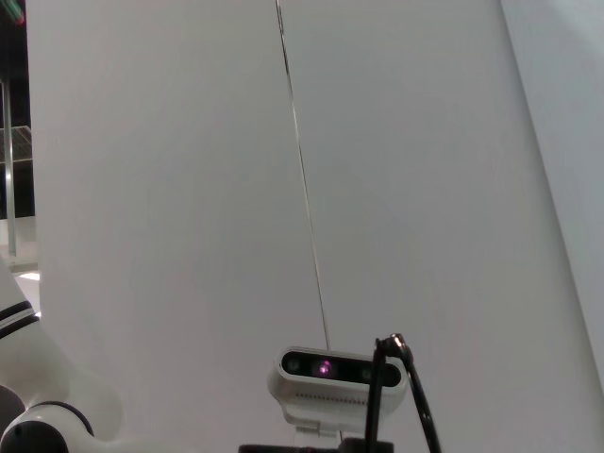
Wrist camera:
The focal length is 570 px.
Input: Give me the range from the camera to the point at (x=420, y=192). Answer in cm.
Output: Approx. 89.6 centimetres.
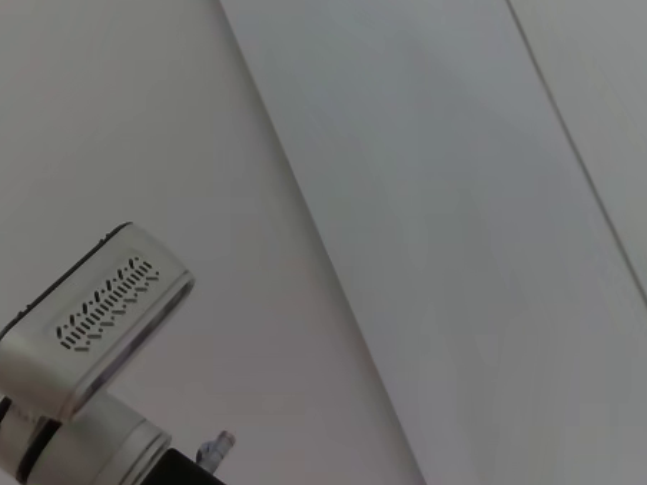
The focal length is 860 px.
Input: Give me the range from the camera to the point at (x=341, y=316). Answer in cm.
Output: Approx. 100.0 centimetres.
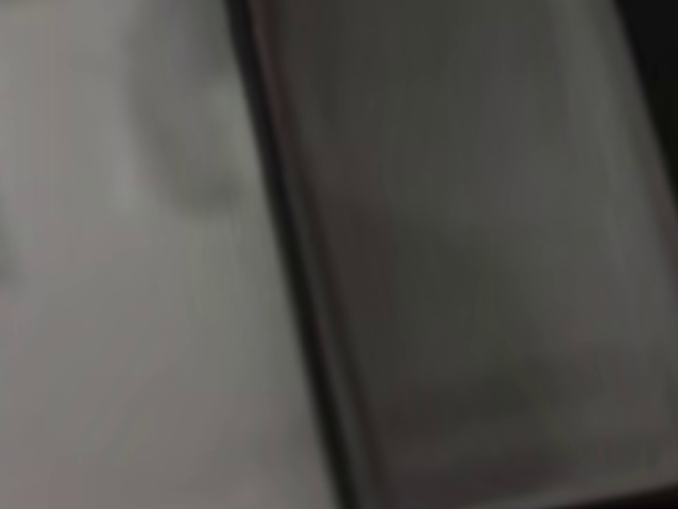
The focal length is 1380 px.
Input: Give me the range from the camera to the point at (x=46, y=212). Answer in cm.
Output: Approx. 24.7 centimetres.
